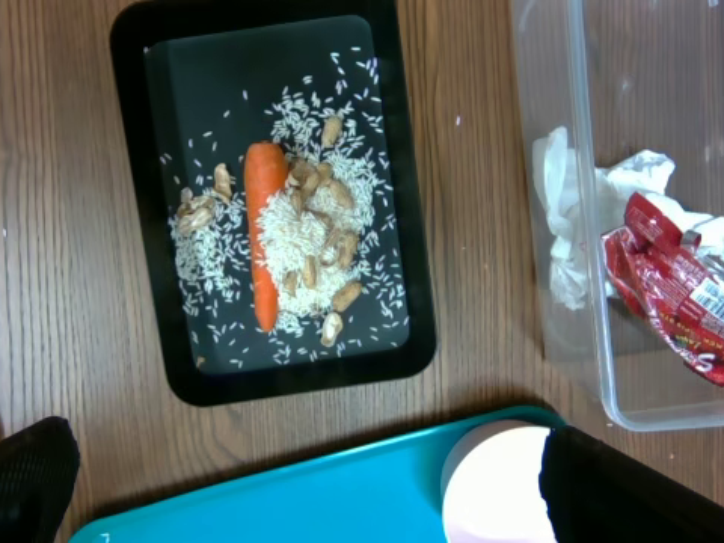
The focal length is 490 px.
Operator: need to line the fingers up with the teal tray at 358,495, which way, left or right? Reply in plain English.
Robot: To center on the teal tray at 358,495, the arm must translate right.
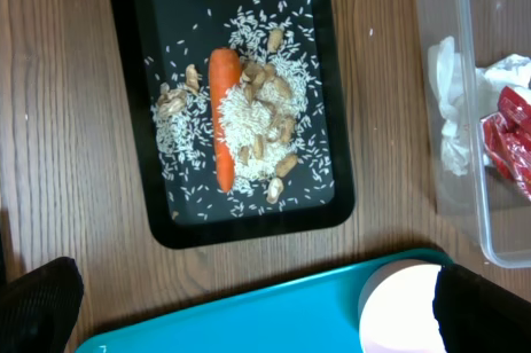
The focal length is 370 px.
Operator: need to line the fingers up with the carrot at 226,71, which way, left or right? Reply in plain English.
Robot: To center on the carrot at 226,71, the arm must translate left.
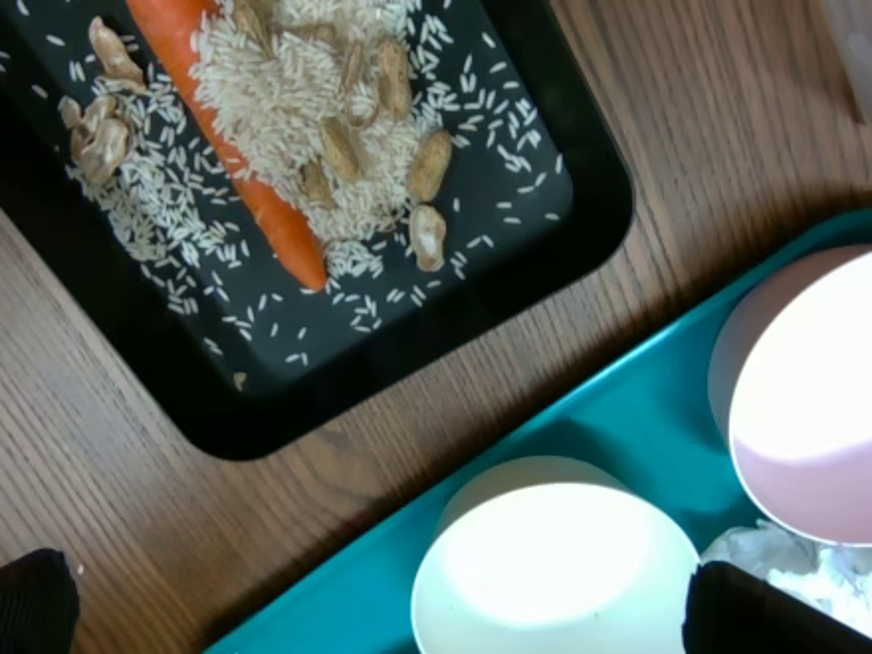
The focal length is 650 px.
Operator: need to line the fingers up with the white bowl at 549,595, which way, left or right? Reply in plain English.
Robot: To center on the white bowl at 549,595, the arm must translate right.
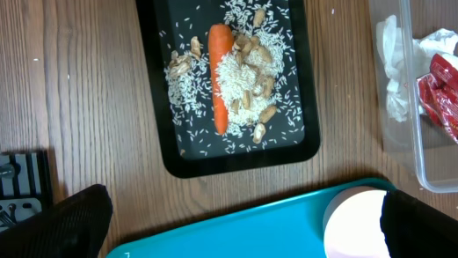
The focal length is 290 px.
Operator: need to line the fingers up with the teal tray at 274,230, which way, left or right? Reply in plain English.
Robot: To center on the teal tray at 274,230, the arm must translate right.
